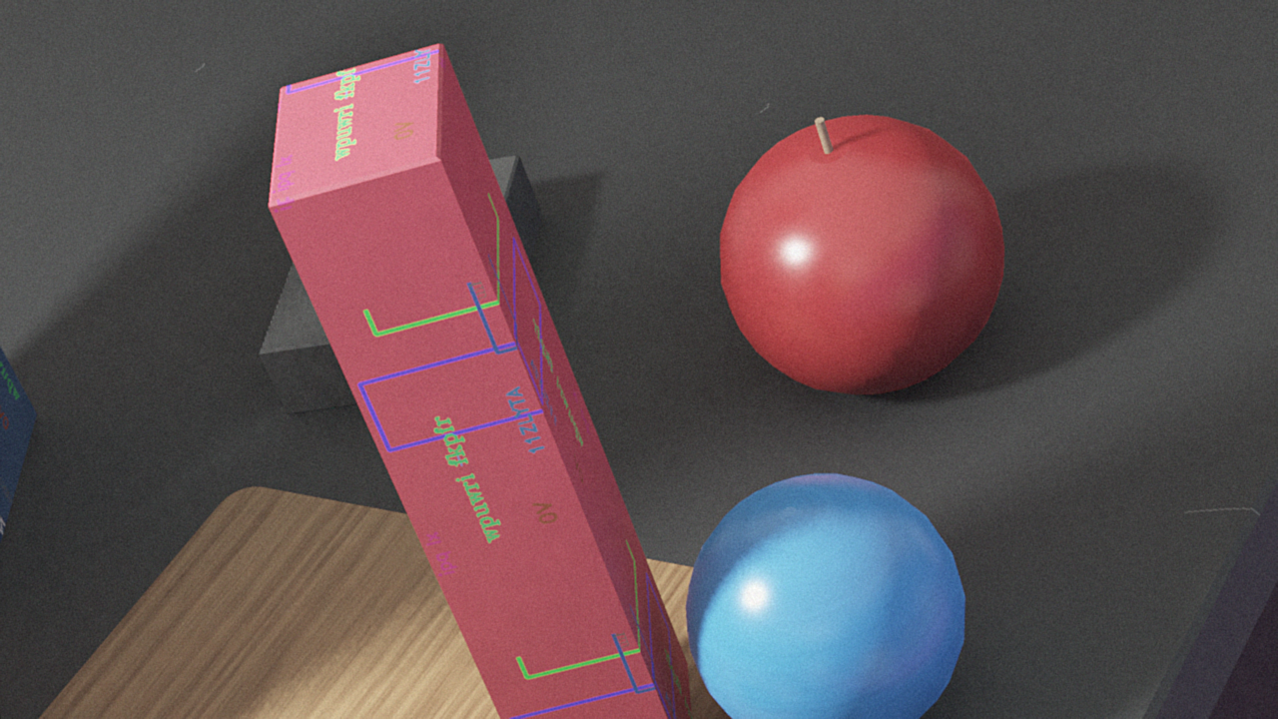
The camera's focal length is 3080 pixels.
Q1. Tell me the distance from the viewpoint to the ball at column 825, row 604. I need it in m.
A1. 0.70

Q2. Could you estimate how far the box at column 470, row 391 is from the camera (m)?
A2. 0.67

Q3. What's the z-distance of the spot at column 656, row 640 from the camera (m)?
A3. 0.75

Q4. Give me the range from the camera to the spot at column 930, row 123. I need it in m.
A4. 0.95

